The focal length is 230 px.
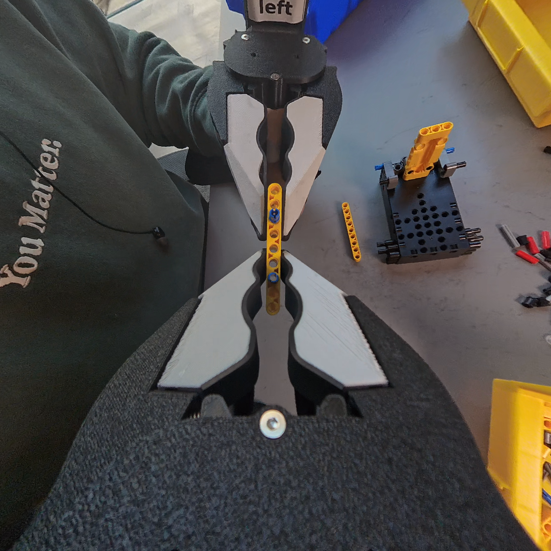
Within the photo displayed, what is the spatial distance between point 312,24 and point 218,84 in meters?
0.28

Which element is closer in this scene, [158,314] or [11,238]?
[11,238]

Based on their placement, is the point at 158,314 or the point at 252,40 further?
the point at 158,314

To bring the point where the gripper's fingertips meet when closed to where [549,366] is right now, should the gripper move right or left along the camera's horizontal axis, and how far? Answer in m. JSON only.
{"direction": "right", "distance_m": 0.221}

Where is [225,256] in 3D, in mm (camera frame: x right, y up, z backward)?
(-66, 25, -307)

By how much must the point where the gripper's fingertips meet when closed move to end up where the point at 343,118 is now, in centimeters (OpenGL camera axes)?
(9.1, 19.6, -15.7)

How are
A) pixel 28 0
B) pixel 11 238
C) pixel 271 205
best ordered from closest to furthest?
pixel 271 205 → pixel 11 238 → pixel 28 0

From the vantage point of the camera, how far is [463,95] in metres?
0.27

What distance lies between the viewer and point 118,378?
0.214 ft

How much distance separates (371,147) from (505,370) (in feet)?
0.87

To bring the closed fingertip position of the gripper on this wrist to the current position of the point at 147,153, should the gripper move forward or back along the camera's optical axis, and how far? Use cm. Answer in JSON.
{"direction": "forward", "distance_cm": 12.2}

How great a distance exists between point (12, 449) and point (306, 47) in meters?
0.34

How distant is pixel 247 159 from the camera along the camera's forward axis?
0.14 meters

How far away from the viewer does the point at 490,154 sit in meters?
0.24

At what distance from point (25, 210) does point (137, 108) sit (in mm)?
241

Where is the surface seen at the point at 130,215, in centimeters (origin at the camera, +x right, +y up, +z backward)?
(-14.8, 6.1, -23.5)

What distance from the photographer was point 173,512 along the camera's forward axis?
4.0 centimetres

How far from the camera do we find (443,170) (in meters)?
0.22

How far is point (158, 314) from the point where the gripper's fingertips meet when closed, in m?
0.17

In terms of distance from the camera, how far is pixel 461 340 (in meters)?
0.21

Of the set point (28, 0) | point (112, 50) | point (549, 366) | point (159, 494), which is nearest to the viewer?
point (159, 494)

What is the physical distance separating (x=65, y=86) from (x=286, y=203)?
0.25 m

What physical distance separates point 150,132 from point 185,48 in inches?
83.19

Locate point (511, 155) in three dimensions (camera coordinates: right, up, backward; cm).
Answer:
(24.1, 12.2, -23.6)

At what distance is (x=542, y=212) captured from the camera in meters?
0.22

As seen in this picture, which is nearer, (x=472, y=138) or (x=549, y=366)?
(x=549, y=366)

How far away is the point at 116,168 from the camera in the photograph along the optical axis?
0.767 ft
